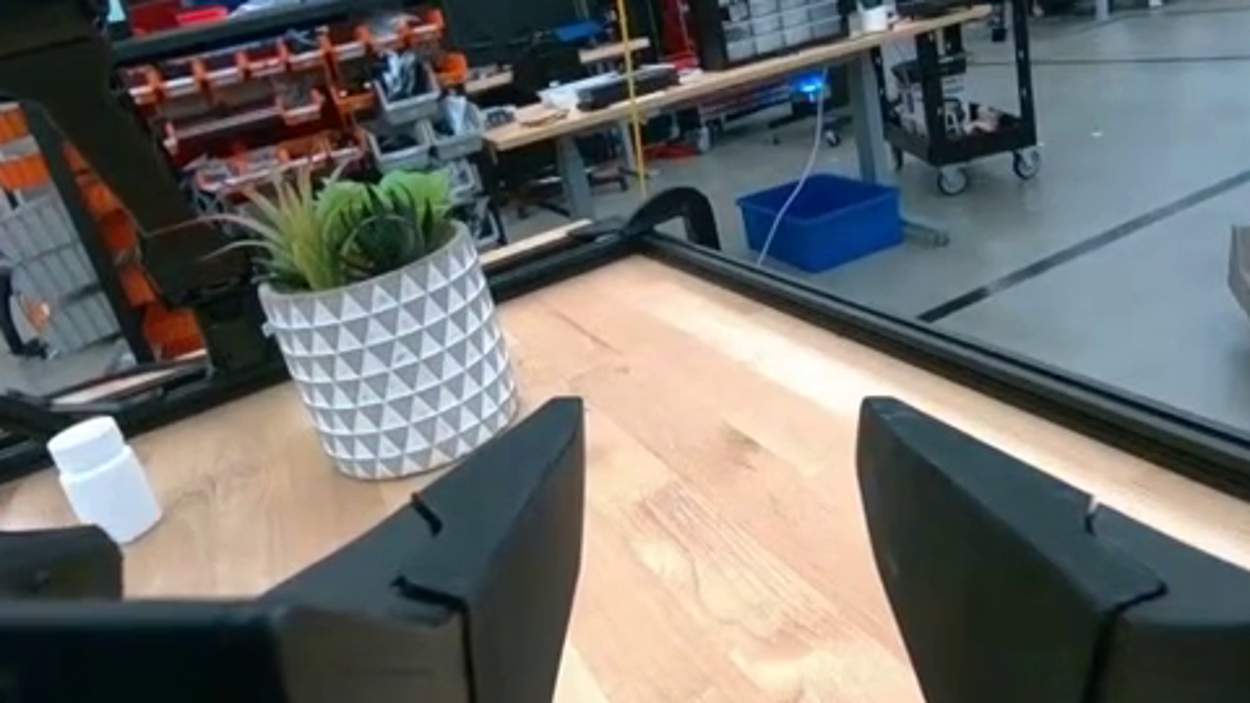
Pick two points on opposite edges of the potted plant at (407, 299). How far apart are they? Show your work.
True size ≈ 12.4 cm
Edges: (284, 356), (480, 266)
Apparent size = √((480 − 284)² + (356 − 266)²) = 216 px
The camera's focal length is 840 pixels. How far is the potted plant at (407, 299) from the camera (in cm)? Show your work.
Distance from the camera = focal length × true size / apparent size = 840 × 12.4 / 216 = 48.2 cm
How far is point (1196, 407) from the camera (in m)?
1.66
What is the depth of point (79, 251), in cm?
236.7
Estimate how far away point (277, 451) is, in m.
0.58
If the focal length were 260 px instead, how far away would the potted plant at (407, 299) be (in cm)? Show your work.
Distance from the camera = focal length × true size / apparent size = 260 × 12.4 / 216 = 14.9 cm
